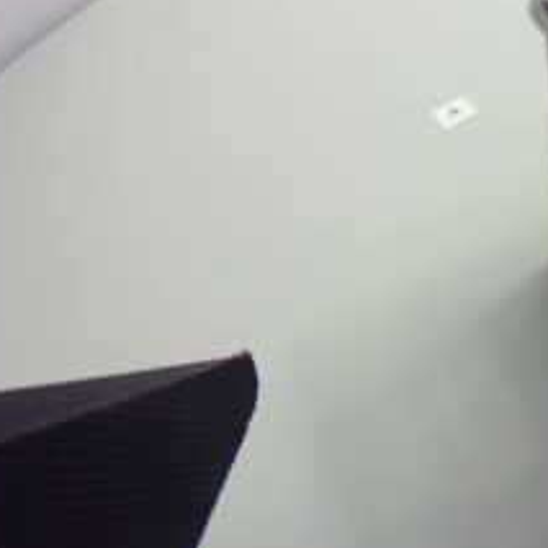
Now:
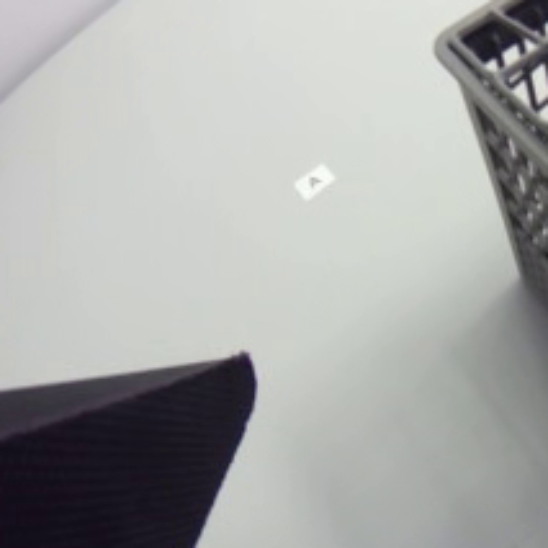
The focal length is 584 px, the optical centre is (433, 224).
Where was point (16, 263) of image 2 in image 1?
[90, 173]
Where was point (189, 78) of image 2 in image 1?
[300, 5]
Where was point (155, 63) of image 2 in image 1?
out of view
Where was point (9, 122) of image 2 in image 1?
[83, 35]
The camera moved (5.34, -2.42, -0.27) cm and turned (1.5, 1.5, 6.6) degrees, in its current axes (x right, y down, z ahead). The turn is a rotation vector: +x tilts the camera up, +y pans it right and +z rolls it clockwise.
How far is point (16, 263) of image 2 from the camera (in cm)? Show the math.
Same point in image 1: (90, 173)
Lens distortion: too large to triangulate
Depth by eye ≈ 31.5 cm
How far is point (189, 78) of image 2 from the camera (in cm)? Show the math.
Same point in image 1: (300, 5)
Lens distortion: too large to triangulate
Depth by eye ≈ 36.1 cm
